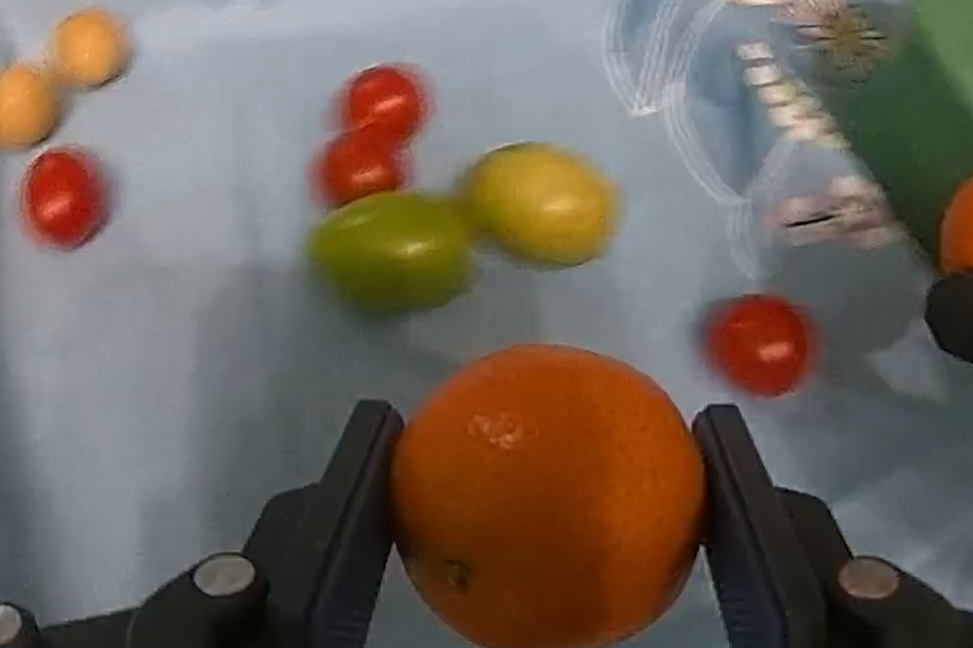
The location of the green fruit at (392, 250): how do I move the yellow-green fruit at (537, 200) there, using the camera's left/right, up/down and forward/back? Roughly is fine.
4 centimeters to the left / 1 centimeter down / 2 centimeters back
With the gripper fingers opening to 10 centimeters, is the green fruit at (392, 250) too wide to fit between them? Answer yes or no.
No
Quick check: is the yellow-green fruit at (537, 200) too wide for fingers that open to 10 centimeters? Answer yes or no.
No
